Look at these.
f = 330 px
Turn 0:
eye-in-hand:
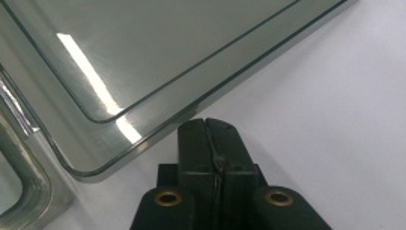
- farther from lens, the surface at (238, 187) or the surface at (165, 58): surface at (165, 58)
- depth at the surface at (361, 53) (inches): 5.3
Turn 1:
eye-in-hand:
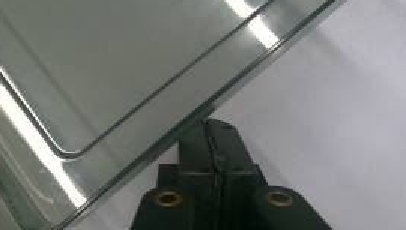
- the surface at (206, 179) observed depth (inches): 3.1
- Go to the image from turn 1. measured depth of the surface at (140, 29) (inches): 5.0
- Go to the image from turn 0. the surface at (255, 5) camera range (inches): 5.4
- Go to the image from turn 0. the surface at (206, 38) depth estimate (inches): 5.1
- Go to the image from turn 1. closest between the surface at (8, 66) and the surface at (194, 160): surface at (194, 160)
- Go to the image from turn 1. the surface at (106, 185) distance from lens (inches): 4.1
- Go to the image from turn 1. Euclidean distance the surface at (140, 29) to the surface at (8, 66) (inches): 2.0
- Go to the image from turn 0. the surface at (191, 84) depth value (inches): 4.9
